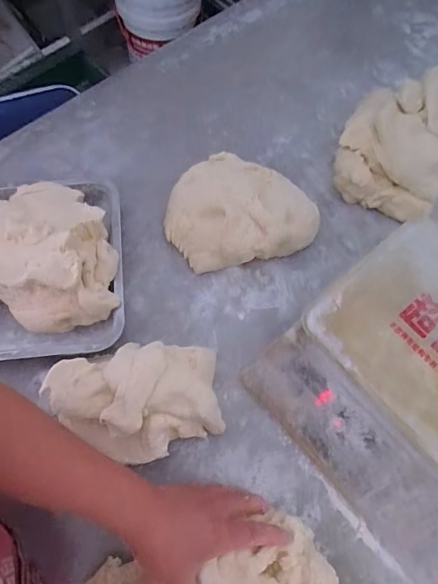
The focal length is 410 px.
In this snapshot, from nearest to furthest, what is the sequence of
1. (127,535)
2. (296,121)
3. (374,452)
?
1. (127,535)
2. (374,452)
3. (296,121)

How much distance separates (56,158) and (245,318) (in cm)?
40.2

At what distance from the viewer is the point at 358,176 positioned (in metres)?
0.599

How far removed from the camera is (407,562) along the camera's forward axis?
17.78 inches

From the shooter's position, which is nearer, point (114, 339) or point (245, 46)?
point (114, 339)

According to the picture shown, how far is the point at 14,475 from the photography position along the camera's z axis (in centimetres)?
28.6

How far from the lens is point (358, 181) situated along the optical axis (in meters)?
0.594

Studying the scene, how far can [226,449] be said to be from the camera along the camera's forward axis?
0.498 meters

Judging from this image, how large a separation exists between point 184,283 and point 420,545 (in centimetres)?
42.0

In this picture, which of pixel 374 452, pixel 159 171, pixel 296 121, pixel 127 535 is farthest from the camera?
pixel 296 121

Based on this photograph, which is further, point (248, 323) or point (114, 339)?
point (248, 323)

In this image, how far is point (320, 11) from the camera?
82.1 cm

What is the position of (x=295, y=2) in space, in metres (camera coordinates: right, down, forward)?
(0.153, -0.581, 0.829)

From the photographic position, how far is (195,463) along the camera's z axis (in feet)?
1.605

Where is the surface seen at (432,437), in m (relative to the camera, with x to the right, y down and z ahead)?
(0.221, 0.151, 0.422)

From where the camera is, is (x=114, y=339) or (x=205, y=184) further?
(x=205, y=184)

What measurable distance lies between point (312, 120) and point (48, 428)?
0.650 meters

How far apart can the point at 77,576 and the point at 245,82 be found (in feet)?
2.545

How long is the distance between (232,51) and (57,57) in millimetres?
1134

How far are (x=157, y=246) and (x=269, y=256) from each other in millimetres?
162

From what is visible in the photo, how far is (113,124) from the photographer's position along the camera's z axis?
684 mm

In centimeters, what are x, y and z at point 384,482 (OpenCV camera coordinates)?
(18.4, 21.3, 45.1)

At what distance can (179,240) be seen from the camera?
571 millimetres
